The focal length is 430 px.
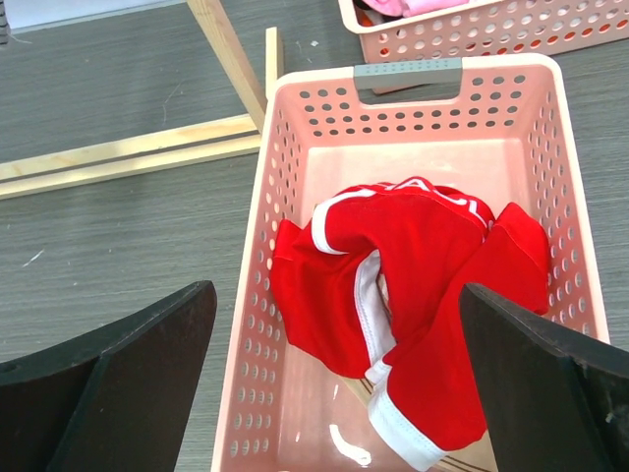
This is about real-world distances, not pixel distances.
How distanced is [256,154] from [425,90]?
17.1 cm

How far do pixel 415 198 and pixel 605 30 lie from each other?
0.271 m

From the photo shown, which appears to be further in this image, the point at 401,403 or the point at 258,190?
the point at 258,190

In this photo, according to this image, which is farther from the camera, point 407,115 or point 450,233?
point 407,115

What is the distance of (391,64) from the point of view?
1.034 ft

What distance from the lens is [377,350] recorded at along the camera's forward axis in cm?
25.4

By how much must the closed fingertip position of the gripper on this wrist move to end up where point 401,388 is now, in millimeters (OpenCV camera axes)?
(40, 62, 75)

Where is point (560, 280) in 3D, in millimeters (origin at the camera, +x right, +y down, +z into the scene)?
(159, 29, 262)

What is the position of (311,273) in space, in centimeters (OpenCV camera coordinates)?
(-0.2, 2.4, 27.0)

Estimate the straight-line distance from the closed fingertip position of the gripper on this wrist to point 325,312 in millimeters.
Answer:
125

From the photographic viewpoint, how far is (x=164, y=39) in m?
0.518

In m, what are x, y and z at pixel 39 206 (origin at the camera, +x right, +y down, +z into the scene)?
(-0.282, -0.030, 0.454)

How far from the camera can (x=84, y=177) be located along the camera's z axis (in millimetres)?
436

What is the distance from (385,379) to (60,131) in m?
0.460

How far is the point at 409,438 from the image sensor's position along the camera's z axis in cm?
22.6

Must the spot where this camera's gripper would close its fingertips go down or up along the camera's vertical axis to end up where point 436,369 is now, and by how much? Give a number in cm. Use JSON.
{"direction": "down", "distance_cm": 5.1}

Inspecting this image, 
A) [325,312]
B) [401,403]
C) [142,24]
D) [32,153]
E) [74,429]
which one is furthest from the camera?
[142,24]

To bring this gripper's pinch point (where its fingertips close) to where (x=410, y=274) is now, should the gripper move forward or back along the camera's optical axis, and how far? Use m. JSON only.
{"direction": "forward", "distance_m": 0.081}

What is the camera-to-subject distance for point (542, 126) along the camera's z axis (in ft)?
0.997

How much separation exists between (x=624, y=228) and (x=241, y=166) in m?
0.331

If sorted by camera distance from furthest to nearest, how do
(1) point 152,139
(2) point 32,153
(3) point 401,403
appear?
(2) point 32,153, (1) point 152,139, (3) point 401,403

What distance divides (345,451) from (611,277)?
231 mm

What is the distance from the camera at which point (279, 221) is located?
1.070 feet

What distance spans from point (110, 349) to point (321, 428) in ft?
0.812

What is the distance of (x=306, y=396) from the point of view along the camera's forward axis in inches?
12.38

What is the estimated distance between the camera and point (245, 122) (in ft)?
1.232

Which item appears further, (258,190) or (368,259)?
(258,190)
